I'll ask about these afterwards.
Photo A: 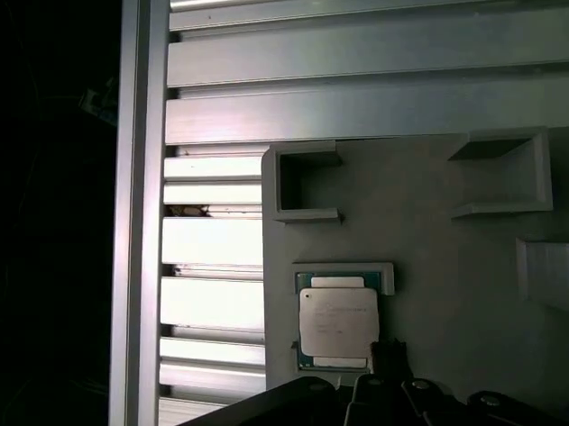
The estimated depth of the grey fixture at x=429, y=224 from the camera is 18.7 centimeters.
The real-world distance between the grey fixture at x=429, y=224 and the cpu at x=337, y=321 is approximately 7.0 centimeters.
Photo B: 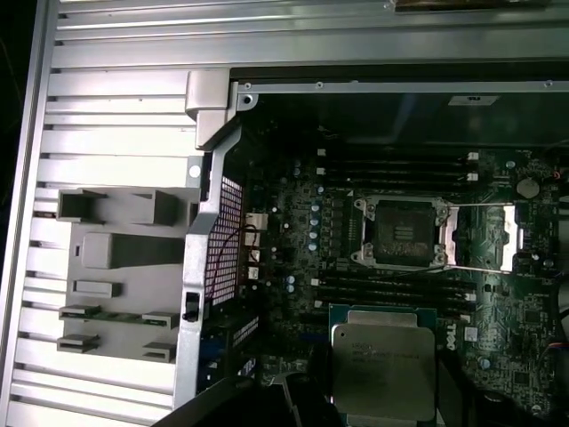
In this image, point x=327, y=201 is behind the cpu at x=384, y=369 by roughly 20.7 centimeters.
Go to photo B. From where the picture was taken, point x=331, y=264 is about 35.2 centimeters away.
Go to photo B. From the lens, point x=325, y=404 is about 10.2 centimeters away.
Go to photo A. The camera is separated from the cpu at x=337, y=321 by 18.2 centimeters.
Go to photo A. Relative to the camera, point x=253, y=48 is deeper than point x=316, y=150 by 5.5 centimeters.
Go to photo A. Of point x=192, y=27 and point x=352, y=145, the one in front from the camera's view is point x=352, y=145.
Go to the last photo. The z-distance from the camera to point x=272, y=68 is 23.4 centimeters.
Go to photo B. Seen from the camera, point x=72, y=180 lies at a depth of 43.7 centimeters.
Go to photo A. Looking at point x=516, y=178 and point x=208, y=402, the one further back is point x=208, y=402.
